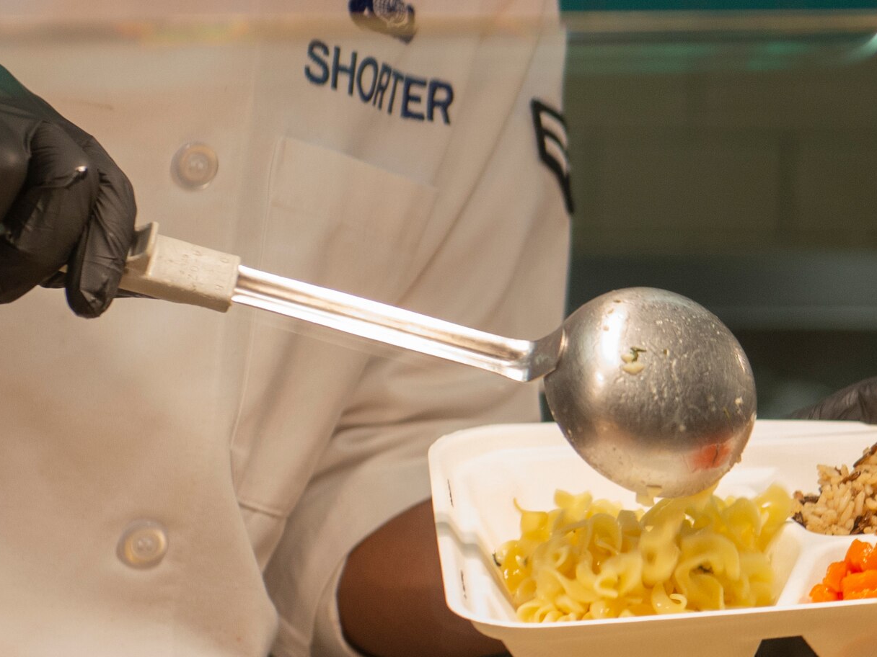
farther from camera: the white utensil handle @ (145, 253) or the point at (96, 512)? The point at (96, 512).
Which of these is closer to the viewer: the egg noodle pasta or the point at (376, 546)? The egg noodle pasta.
please estimate depth for the point at (412, 87) 84.9cm.
Estimate how far from the lens the point at (161, 449) is. 87.4cm.
Compute the norm of the vector from the egg noodle pasta @ (641, 555) to the white utensil handle @ (145, 253). 22.2cm.
Can you measure the point at (376, 546) to the point at (161, 449)? 18.1cm.
